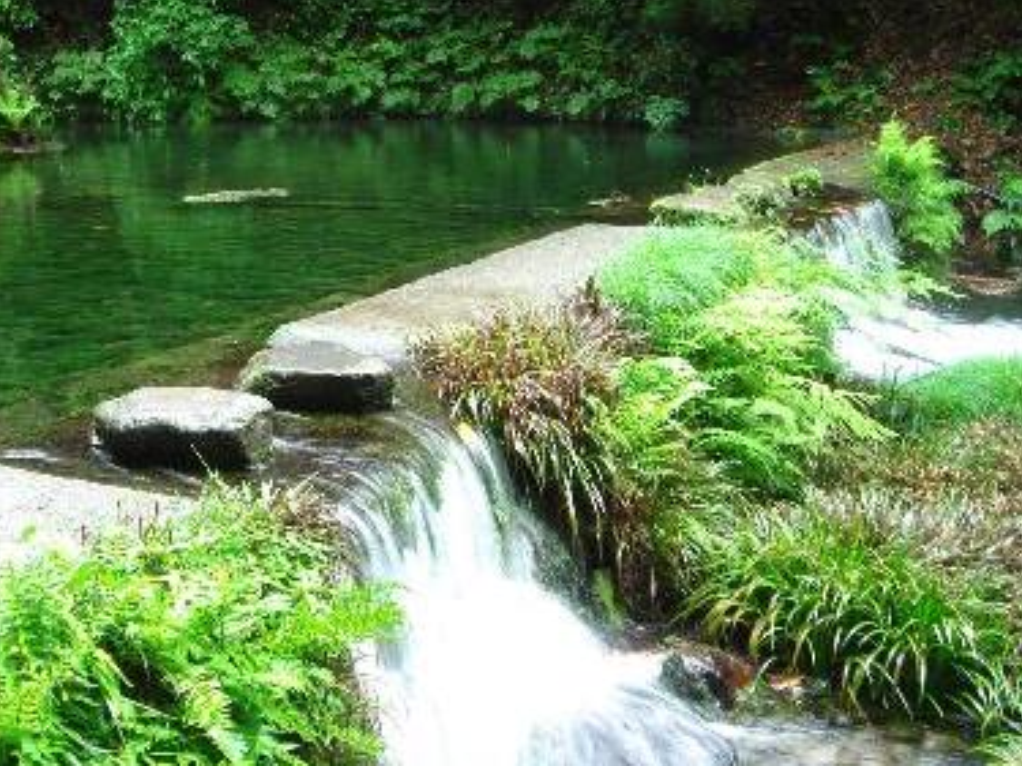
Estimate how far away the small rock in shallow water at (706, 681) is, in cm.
610.2
